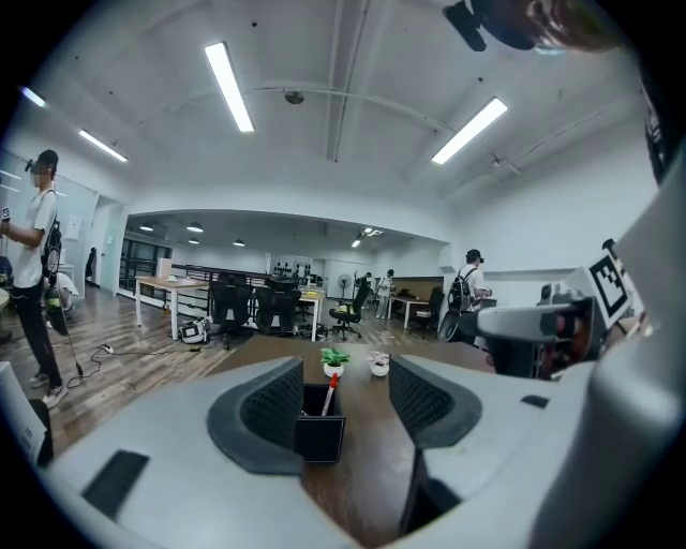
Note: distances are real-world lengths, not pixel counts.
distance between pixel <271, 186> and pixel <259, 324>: 247 cm
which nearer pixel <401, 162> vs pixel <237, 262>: Pixel <401, 162>
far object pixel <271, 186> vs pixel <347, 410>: Pixel <271, 186>
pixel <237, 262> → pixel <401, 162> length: 484 cm
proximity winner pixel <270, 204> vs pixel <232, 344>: Pixel <232, 344>
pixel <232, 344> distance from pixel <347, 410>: 227 cm
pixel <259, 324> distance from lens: 179 cm
